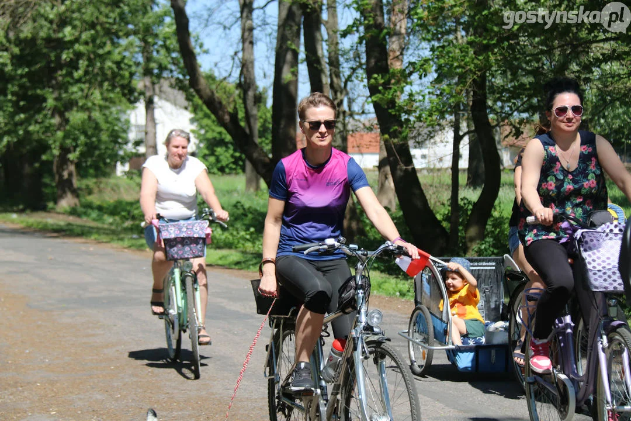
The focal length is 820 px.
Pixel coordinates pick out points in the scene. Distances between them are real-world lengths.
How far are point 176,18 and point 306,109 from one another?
13.5m

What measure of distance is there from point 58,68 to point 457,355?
25763 mm

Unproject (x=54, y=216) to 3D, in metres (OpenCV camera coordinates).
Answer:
(-9.57, 0.20, 30.25)

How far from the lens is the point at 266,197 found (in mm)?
35375

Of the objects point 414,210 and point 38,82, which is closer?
point 414,210

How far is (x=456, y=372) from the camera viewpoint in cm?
723

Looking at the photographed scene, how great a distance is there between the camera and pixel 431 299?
278 inches

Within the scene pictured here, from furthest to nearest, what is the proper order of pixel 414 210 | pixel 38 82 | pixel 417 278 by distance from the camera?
pixel 38 82 > pixel 414 210 > pixel 417 278

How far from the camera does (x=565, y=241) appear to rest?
485cm

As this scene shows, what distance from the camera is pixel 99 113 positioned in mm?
29672

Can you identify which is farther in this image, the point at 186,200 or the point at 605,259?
the point at 186,200

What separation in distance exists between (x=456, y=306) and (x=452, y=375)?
591 millimetres

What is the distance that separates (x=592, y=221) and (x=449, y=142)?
1013 centimetres

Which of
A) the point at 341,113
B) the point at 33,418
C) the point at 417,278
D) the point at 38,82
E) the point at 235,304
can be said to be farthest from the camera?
the point at 38,82

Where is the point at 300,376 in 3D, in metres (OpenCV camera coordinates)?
(-0.09, 0.92, 4.58)

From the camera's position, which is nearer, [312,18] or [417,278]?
[417,278]

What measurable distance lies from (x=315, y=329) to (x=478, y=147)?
11.5 metres

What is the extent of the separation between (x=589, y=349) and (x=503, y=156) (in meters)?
17.0

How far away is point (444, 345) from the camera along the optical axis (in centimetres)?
664

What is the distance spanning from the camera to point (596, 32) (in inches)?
404

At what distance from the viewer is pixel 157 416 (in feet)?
18.6

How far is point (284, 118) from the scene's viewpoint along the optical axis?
17.9 m

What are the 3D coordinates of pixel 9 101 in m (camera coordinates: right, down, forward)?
(-11.15, -3.97, 30.00)
